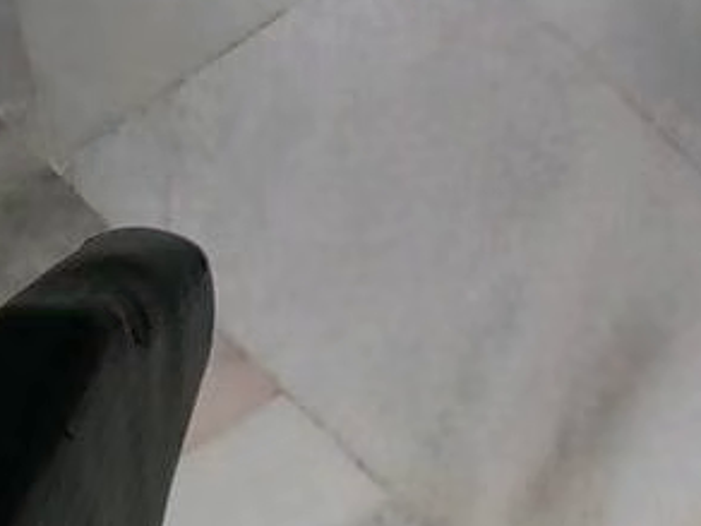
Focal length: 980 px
> Is point (x=286, y=171) nearer to the camera than point (x=27, y=407), or the other way round?
Going with point (x=27, y=407).
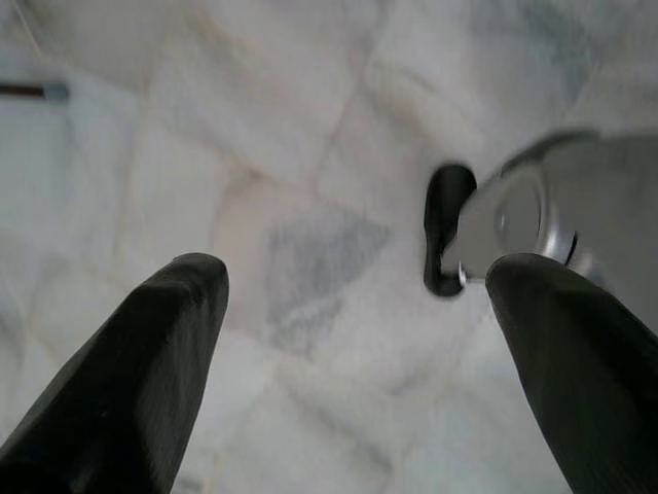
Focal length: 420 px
> Is point (x=33, y=303) nearer to the camera than point (x=144, y=331), or the other way round?
Going with point (x=144, y=331).
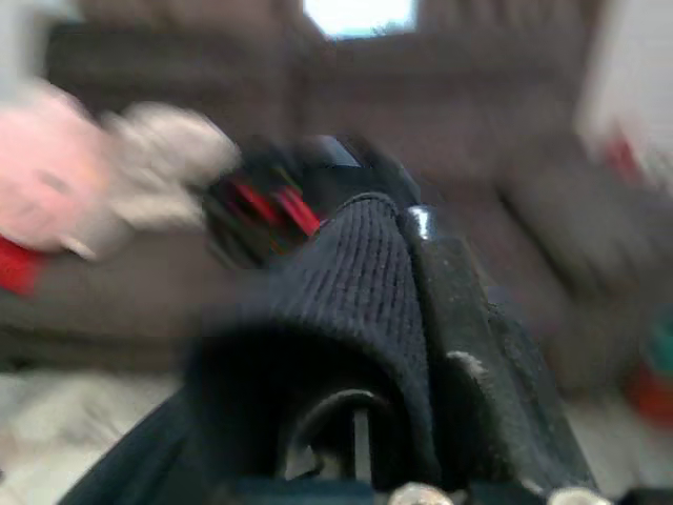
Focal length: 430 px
> Is point (x=3, y=291) nearer to the camera than point (x=641, y=235), or the other way round?
Going with point (x=641, y=235).
